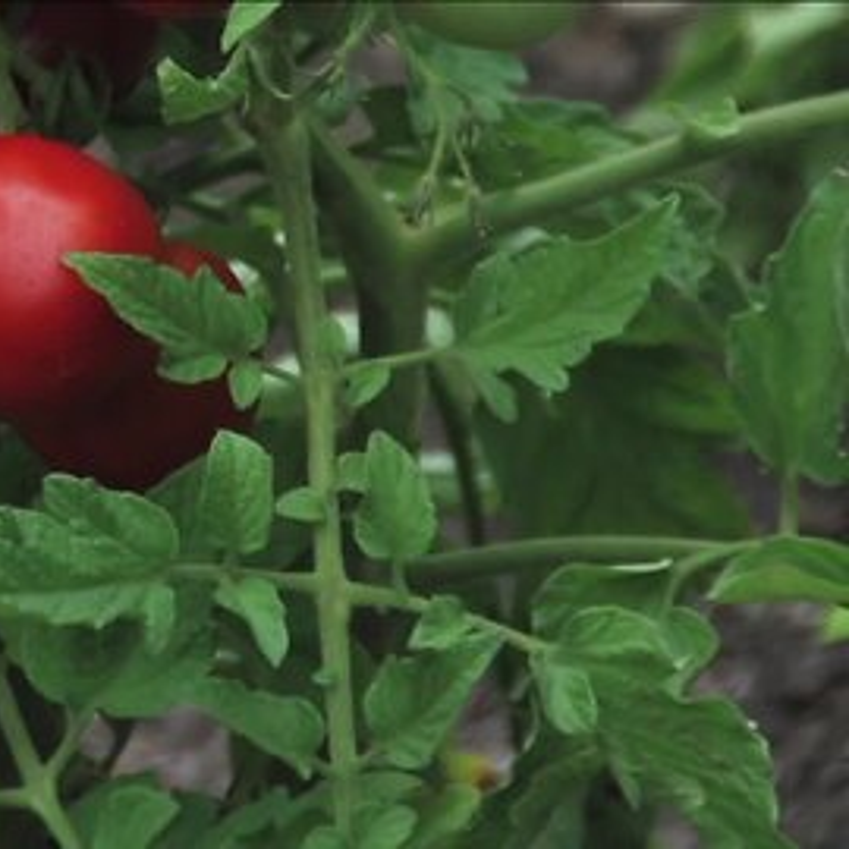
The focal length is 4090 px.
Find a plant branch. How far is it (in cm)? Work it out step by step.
Position in the image: (322, 404)
Edges: (278, 33), (347, 831)
Size in the image = sqrt((347 - 278)**2 + (831 - 33)**2) = 801 px
Real size ~ 19.9 cm
Depth = focal length * real size / size in the image = 4090 * 19.9 / 801 = 101.6 cm
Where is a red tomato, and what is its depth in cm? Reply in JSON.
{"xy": [20, 281], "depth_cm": 101.7}
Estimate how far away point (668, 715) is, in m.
0.94
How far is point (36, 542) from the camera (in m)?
0.91
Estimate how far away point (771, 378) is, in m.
1.04
